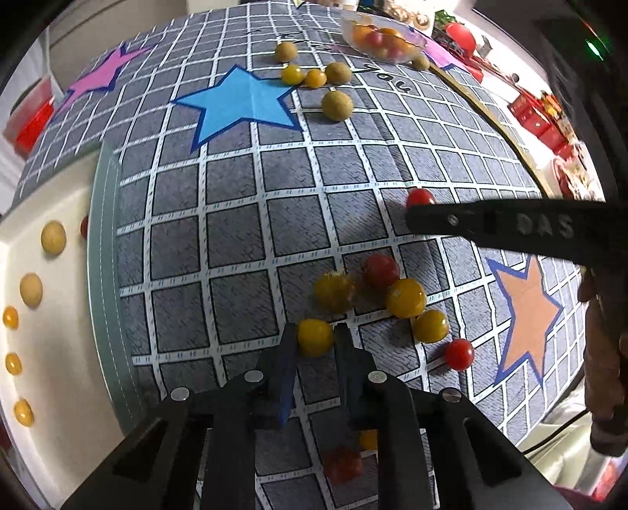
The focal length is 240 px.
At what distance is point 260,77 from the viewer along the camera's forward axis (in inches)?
7.16

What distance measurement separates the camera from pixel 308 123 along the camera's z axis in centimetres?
17.0

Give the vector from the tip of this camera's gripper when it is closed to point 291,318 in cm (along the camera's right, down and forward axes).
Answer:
(-1.4, -0.7, 0.0)

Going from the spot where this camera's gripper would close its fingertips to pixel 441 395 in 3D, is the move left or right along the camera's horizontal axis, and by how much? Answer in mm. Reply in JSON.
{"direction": "right", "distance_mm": 42}

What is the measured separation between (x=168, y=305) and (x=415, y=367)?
0.504 feet

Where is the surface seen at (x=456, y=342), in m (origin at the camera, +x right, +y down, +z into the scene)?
(0.090, 0.048, 0.132)

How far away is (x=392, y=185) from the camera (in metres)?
0.166

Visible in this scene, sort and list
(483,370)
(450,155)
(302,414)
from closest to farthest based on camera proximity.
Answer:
(302,414) → (483,370) → (450,155)

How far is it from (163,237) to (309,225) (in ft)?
0.307

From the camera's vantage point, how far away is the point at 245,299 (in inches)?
5.10

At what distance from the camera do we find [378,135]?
17.9cm

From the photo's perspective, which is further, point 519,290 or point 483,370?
point 519,290

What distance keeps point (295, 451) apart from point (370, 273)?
113mm

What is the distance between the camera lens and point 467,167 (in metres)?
0.192

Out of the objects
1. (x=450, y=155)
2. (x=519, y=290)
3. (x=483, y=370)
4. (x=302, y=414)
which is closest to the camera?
(x=302, y=414)

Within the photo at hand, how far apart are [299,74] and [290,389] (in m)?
0.243

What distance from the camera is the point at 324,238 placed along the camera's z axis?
0.147 m

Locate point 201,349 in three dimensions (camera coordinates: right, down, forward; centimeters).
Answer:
(-6.3, 4.5, 11.8)

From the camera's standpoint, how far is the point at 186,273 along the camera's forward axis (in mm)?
127

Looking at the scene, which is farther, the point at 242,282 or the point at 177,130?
the point at 177,130

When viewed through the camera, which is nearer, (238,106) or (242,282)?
(242,282)

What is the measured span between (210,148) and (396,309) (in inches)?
6.57

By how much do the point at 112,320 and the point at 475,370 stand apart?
0.776ft

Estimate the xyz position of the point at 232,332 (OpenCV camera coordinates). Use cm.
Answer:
(-4.6, 3.5, 12.4)

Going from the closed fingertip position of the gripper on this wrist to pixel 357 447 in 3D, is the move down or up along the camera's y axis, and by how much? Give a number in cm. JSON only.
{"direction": "down", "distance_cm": 7.4}

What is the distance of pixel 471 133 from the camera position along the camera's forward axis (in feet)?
0.710

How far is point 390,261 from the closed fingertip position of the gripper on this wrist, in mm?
57
